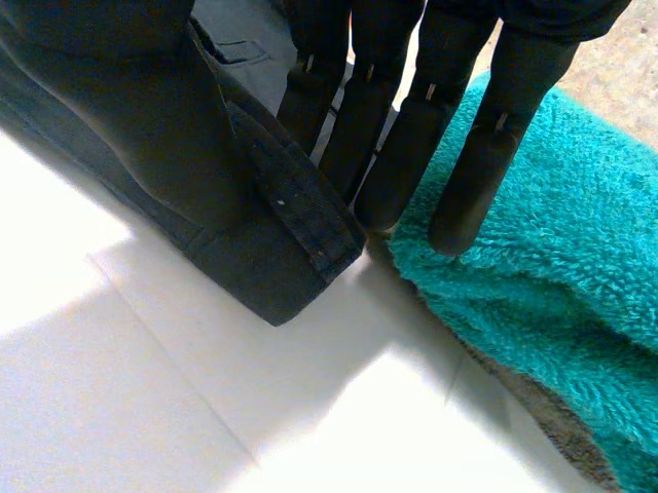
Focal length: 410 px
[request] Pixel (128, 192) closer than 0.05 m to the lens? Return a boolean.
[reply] false
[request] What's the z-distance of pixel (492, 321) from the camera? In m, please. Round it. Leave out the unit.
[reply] 0.13
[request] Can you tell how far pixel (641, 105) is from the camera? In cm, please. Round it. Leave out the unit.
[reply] 47
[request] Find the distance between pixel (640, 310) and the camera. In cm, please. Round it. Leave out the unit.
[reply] 10
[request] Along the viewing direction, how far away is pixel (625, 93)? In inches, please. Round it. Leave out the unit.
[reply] 19
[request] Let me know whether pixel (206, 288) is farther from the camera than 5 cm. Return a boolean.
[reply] true
